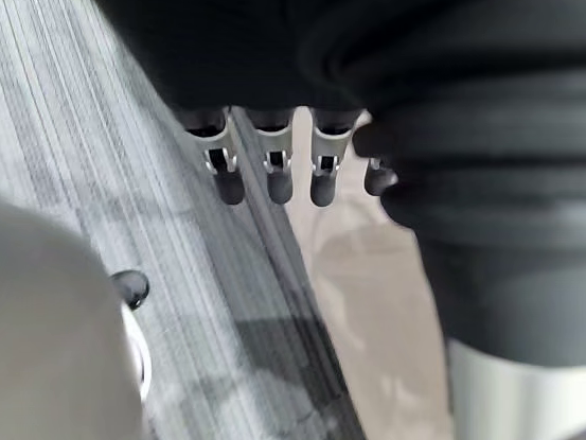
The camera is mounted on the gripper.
- Depth reading at the floor @ (51, 118)?
(A) 0.284 m
(B) 0.522 m
- B
- Who's closer to the camera, the spot at (492, 383) or the spot at (69, 37)?
(A) the spot at (492, 383)
(B) the spot at (69, 37)
- A
- Find the distance between the spot at (583, 68) and the camera.
(A) 0.017 m
(B) 0.072 m
(C) 0.044 m
(D) 0.027 m
- C
- Taking depth into account, what's the distance between the floor @ (51, 118) and the spot at (419, 188)?
(A) 0.641 m
(B) 1.935 m
(C) 1.113 m
(D) 3.362 m
- A
- The spot at (151, 23) is how far from the camera?
(A) 0.065 m
(B) 0.112 m
- A
- Give an estimate of the distance between the spot at (492, 383) and the spot at (583, 68).
(A) 0.027 m
(B) 0.057 m
- B
- Camera-to-spot at (419, 188) range?
(A) 0.620 m
(B) 0.062 m
(C) 0.133 m
(D) 0.287 m
- B
- At what distance from the camera does the spot at (174, 200) appear?
(A) 0.255 m
(B) 0.122 m
(C) 0.058 m
(D) 0.532 m
- D
